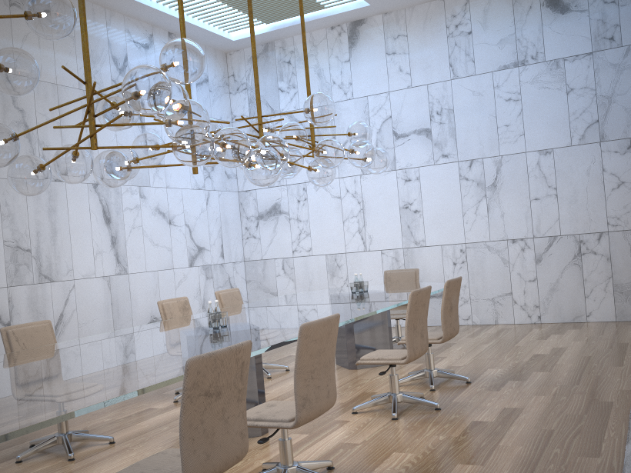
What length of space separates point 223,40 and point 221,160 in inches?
292

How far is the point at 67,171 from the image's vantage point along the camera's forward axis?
473cm

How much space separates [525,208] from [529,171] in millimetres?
527

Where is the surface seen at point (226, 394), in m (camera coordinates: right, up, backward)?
(-0.40, -0.71, -3.05)

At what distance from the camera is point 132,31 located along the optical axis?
10.1 m

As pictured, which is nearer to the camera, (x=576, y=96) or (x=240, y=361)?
(x=240, y=361)

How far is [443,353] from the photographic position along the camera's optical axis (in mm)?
8132

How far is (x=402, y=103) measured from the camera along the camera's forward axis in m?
10.8

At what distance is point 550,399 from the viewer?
18.2ft

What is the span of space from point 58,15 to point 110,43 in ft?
20.4

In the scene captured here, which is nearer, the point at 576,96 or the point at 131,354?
the point at 131,354

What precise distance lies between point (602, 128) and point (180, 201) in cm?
629

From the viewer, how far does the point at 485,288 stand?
10300 mm

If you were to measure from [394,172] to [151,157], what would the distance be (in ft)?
20.0

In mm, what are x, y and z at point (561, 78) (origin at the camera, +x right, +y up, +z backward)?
(3480, 2243, -9743)

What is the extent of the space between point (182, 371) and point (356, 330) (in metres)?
4.31

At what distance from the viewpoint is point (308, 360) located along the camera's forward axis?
3.78m

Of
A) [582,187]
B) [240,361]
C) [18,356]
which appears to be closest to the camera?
[240,361]

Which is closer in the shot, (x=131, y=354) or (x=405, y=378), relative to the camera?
(x=131, y=354)

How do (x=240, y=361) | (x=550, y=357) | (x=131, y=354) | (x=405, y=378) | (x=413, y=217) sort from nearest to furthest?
(x=240, y=361) < (x=131, y=354) < (x=405, y=378) < (x=550, y=357) < (x=413, y=217)

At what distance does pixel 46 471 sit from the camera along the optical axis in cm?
474

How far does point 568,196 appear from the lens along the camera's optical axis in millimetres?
9736

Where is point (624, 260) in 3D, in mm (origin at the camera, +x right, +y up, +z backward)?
(4248, -329, -9435)
